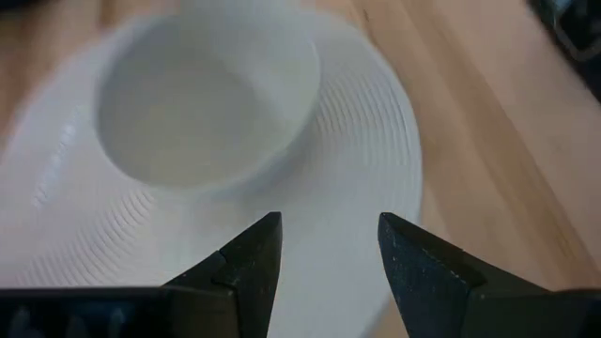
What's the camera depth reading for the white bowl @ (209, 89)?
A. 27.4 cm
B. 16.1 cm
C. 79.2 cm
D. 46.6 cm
A
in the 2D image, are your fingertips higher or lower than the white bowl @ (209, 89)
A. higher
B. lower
B
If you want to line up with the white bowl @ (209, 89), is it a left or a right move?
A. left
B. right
A
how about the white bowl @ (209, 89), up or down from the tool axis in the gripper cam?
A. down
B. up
B
